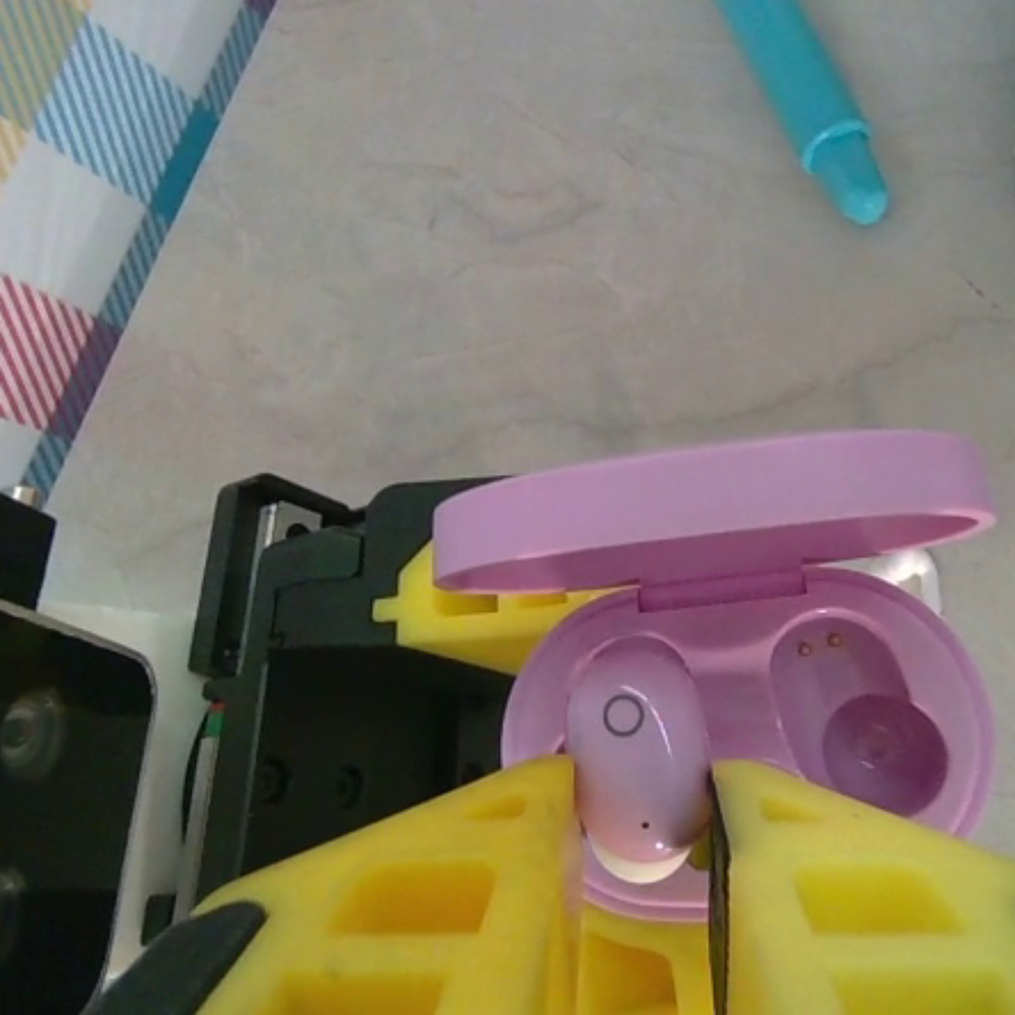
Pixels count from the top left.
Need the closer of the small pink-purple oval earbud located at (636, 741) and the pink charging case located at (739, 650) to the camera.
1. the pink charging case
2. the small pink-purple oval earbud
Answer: 2
